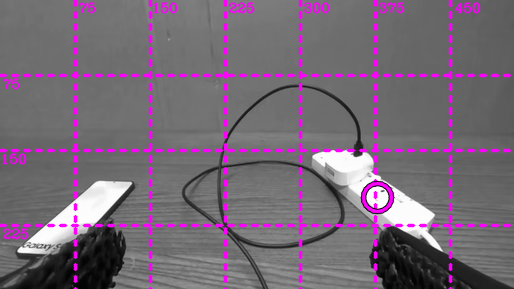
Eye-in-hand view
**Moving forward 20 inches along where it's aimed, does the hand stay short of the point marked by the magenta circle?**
No

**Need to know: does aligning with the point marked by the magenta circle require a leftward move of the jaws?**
No

